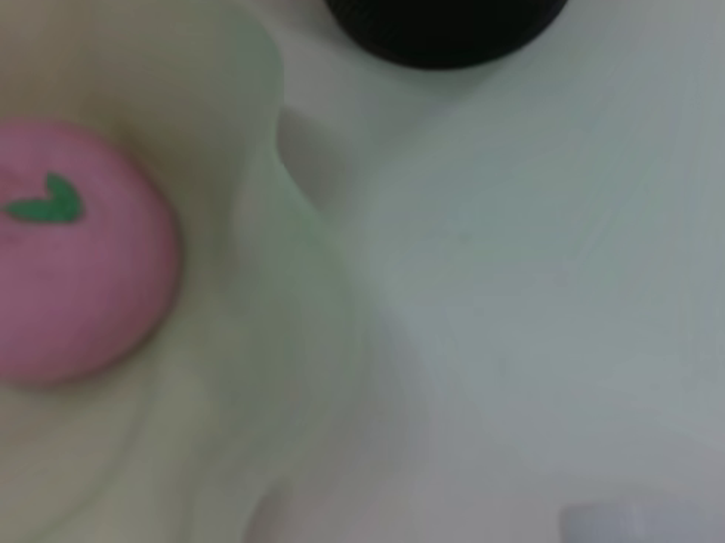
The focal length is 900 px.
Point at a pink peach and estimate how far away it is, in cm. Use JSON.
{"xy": [68, 256], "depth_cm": 20.5}
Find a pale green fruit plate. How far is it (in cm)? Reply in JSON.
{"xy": [222, 101], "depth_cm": 21.5}
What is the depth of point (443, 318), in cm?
22.9
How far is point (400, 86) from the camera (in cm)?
25.6
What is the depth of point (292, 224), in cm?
18.7
